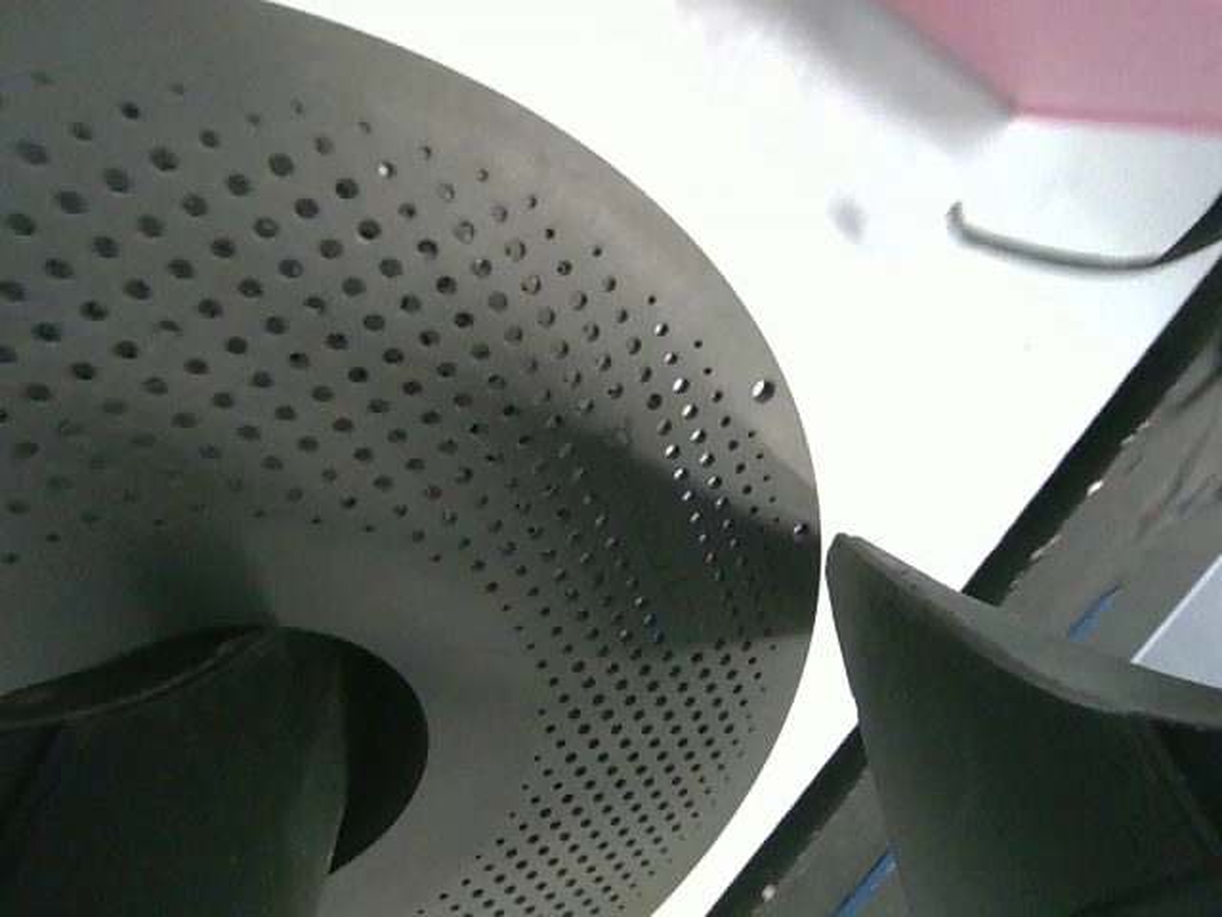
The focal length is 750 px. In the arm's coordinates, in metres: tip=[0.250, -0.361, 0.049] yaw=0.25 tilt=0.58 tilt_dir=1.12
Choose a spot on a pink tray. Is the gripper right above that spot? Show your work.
Pink tray: at (1108, 58)
Where the gripper would land: (604, 542)
Offset right in the image ~ 0.105 m
Offset up in the image ~ 0.086 m
Image right, in the arm's axes = (cos(yaw), sin(yaw)) = (cos(0.25), sin(0.25)) = (0.969, 0.247)
Image up, in the arm's axes = (-sin(yaw), cos(yaw)) = (-0.247, 0.969)
Move = offset right * image right + offset up * image up = 0.105 * (0.969, 0.247) + 0.086 * (-0.247, 0.969) = (0.081, 0.109) m
Target = tip + move = (0.250, -0.361) + (0.081, 0.109) = (0.331, -0.252) m
Length of the move = sqrt(0.081**2 + 0.109**2) = 0.136 m
Lined up (within 0.02 m)? 0.136 >= 0.02, so no
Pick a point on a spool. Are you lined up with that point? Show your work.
Spool: at (382, 383)
Where the gripper would land: (604, 542)
Offset right in the image ~ -0.039 m
Offset up in the image ~ 0.048 m
Image right, in the arm's axes = (cos(yaw), sin(yaw)) = (cos(0.25), sin(0.25)) = (0.969, 0.247)
Image up, in the arm's axes = (-sin(yaw), cos(yaw)) = (-0.247, 0.969)
Move = offset right * image right + offset up * image up = -0.039 * (0.969, 0.247) + 0.048 * (-0.247, 0.969) = (-0.050, 0.037) m
Target = tip + move = (0.250, -0.361) + (-0.050, 0.037) = (0.200, -0.324) m
Length of the move = sqrt((-0.050)**2 + 0.037**2) = 0.062 m
Lined up (within 0.02 m)? 0.062 >= 0.02, so no
